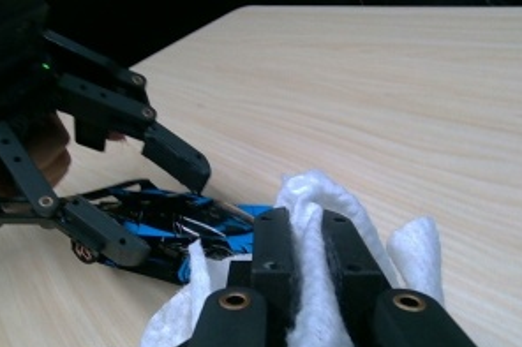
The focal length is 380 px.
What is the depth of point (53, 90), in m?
0.19
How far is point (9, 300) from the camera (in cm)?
25.2
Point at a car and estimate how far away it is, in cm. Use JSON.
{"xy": [171, 217], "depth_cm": 20.6}
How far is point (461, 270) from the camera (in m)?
0.18
